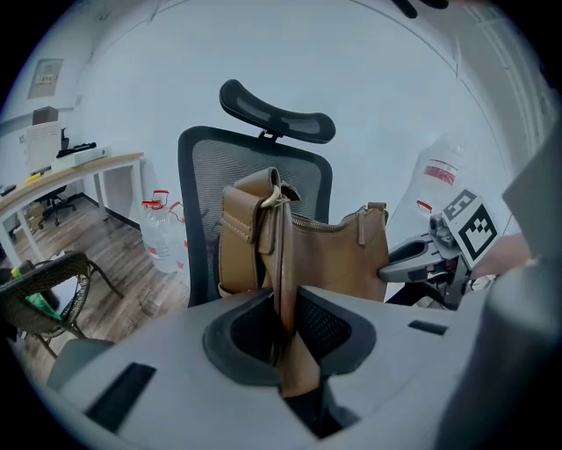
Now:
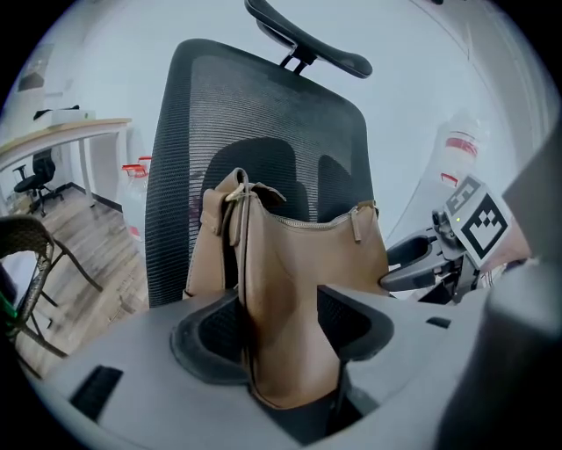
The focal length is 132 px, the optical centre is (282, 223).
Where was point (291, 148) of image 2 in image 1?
hidden
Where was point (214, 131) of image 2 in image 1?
[215, 221]
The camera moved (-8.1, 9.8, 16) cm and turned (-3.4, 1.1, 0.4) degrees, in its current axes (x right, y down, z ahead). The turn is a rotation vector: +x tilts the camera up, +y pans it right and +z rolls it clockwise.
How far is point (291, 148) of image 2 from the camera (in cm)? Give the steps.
Match in image 1: hidden, so can't triangulate
Estimated depth ~ 19.4 cm
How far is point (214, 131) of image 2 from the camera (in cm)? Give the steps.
Match in image 1: (215, 221)
Lens distortion: too large to triangulate
Estimated depth ~ 13.9 cm
